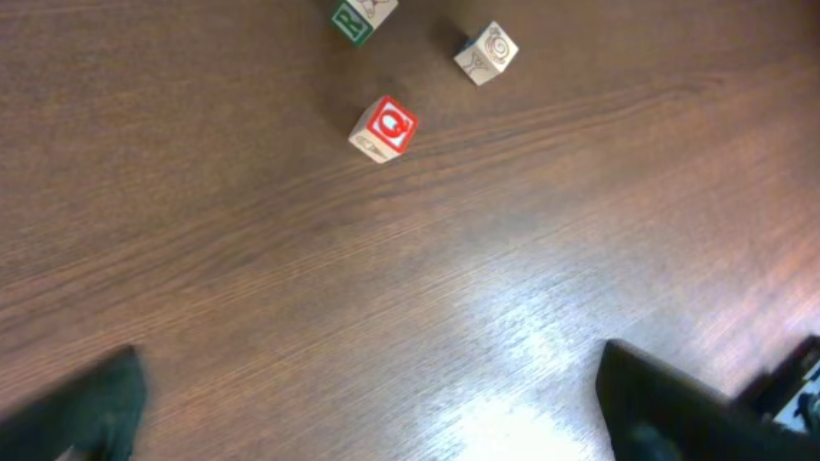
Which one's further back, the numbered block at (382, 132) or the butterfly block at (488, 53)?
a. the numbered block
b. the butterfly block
b. the butterfly block
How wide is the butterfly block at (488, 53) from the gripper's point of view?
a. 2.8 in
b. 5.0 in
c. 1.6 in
c. 1.6 in
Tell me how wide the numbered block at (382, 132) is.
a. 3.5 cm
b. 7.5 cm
a. 3.5 cm
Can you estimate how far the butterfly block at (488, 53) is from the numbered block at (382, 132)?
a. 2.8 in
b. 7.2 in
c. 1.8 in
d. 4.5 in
d. 4.5 in
